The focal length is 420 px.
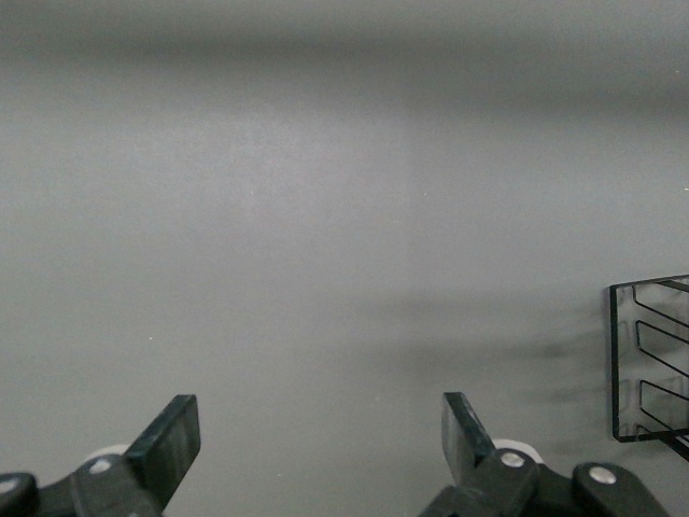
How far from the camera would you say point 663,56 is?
53.2 centimetres

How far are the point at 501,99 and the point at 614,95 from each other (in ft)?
0.484

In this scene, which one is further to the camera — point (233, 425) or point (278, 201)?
point (233, 425)

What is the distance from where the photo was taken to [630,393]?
0.588 m

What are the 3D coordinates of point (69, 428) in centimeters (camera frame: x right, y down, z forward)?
(-40.2, 23.8, 59.6)

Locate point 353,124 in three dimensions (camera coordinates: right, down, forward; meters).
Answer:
(0.008, -0.181, 0.544)

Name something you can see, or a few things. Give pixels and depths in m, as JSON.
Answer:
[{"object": "holder", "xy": [652, 360], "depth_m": 0.582}]

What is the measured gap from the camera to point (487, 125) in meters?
0.543

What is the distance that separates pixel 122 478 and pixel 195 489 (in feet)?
1.977

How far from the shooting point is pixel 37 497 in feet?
0.334

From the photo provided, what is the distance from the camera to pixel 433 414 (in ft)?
1.945

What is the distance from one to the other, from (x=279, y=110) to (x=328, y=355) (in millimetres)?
337

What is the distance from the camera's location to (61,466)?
603mm

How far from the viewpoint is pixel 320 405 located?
59.2 cm

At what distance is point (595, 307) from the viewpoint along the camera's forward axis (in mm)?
573

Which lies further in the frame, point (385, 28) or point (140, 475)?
point (385, 28)

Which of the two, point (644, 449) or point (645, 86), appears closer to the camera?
point (645, 86)

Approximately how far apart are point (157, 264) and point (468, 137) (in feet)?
1.477
